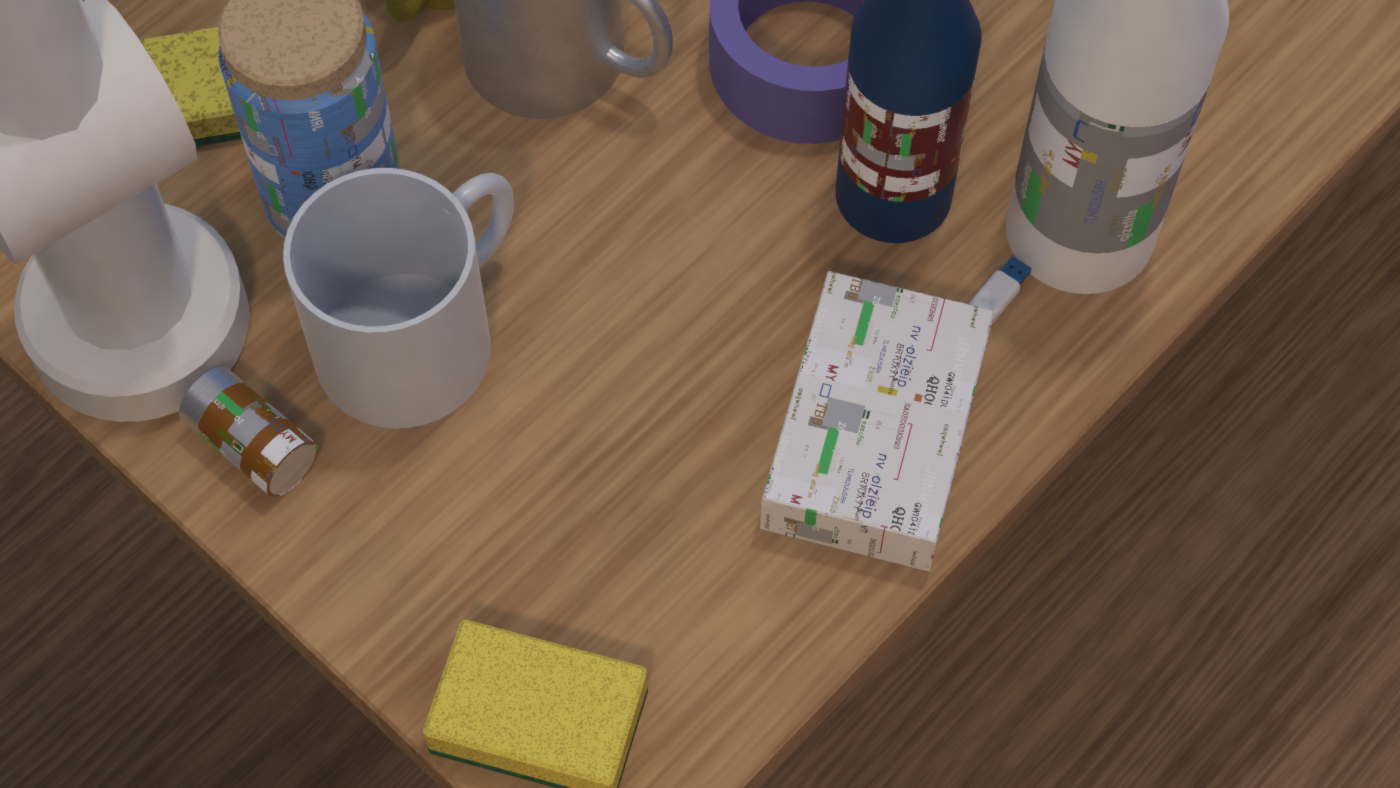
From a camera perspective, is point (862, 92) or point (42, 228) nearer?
point (42, 228)

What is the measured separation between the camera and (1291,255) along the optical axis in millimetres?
2294

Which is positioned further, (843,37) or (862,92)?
(843,37)

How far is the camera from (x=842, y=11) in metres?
1.264

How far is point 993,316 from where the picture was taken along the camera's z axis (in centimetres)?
117.0

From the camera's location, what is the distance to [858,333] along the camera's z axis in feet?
3.722

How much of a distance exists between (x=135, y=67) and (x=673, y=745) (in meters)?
0.382

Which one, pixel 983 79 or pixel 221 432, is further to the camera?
pixel 983 79

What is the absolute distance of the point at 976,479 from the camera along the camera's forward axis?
1138 millimetres

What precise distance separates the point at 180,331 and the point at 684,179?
0.875ft

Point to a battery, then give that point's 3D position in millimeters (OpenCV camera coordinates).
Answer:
(248, 431), at (-212, 18, 1113)

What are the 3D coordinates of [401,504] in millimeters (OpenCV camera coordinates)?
(-143, 53, 1132)

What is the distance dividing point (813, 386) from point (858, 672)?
0.446ft

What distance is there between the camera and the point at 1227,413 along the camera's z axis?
7.269ft

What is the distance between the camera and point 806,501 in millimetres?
1094

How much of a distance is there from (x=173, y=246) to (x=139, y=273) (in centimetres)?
2.8

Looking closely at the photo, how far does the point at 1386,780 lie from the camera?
205.3cm

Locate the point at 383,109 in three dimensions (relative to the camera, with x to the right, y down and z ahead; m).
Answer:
(-0.151, -0.136, 1.131)
